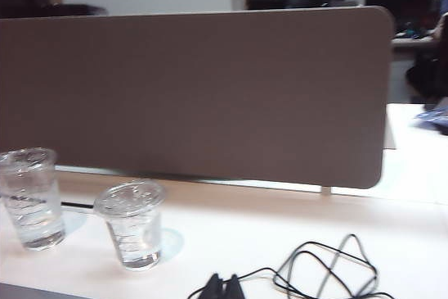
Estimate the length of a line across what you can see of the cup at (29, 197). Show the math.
Physical size ≈ 15.9 cm
Opposite edges: (24, 149), (35, 249)
Size in pixels = √((35 - 24)² + (249 - 149)²) = 101 px
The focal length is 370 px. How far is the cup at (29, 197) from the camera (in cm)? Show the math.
Depth = focal length · physical size / size in pixels = 370 · 15.9 / 101 = 58.2 cm
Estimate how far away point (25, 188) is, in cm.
55.2
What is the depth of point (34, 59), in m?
0.775
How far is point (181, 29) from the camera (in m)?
0.675
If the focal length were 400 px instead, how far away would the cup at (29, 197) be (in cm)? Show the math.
Depth = focal length · physical size / size in pixels = 400 · 15.9 / 101 = 63.0 cm
